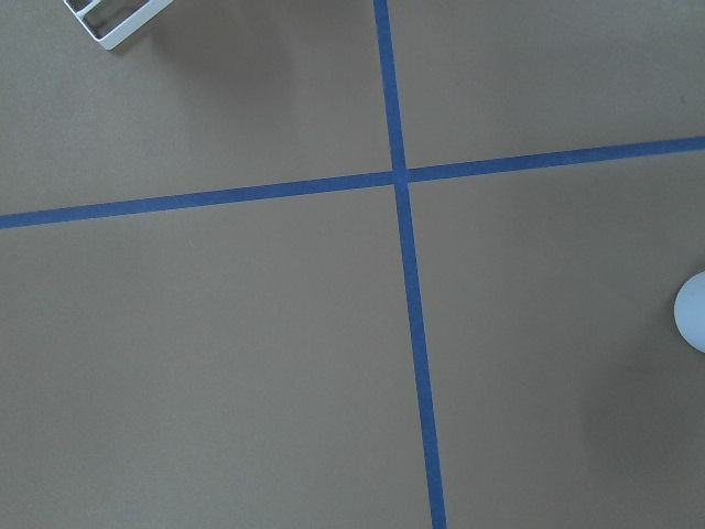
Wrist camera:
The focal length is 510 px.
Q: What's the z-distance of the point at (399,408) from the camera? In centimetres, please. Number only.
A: 36.1
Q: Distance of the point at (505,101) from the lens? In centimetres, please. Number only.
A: 36.7
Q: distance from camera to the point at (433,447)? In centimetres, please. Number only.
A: 35.9
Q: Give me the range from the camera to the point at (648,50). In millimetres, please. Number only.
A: 364
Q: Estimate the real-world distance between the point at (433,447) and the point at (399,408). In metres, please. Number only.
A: 0.036
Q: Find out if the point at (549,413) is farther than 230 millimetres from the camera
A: yep
